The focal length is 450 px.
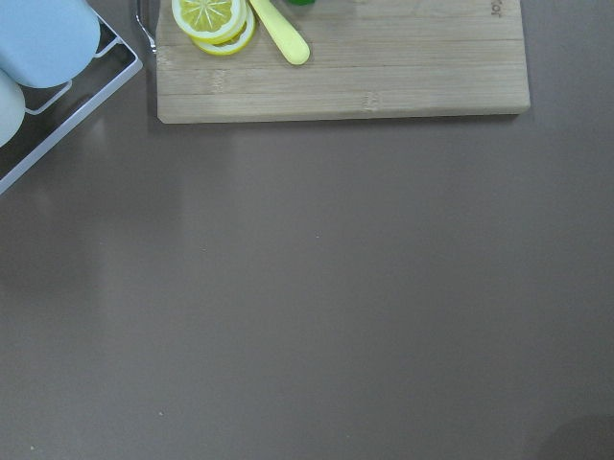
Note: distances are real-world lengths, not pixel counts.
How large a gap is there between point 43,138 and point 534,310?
0.465 m

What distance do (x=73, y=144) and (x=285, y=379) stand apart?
0.282 metres

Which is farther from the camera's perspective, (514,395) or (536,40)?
(536,40)

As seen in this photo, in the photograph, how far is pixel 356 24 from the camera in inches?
15.88

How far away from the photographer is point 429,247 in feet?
1.324

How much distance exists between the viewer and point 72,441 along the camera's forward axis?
1.240 feet

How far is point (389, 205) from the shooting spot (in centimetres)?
40.5

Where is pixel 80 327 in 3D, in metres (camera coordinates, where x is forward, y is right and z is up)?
(0.386, -0.197, -0.082)

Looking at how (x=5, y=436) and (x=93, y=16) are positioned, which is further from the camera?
(x=5, y=436)

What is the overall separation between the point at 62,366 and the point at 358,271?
0.268m

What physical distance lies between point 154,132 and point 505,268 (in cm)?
34.0

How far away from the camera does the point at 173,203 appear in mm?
397

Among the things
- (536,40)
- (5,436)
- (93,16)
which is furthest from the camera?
(536,40)

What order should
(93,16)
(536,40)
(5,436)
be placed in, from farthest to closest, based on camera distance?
1. (536,40)
2. (5,436)
3. (93,16)

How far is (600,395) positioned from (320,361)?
0.254m

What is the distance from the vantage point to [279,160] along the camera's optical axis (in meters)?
0.404

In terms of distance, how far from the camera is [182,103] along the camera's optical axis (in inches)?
15.45

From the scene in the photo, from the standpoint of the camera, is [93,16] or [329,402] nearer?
[93,16]

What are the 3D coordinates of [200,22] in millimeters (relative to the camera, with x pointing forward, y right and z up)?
(380, -92, 179)

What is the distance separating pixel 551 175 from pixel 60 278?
45.1cm

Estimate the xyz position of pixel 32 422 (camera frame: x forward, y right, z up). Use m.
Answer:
(0.378, -0.234, -0.162)

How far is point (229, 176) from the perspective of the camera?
0.401 metres

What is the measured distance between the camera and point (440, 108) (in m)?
0.403
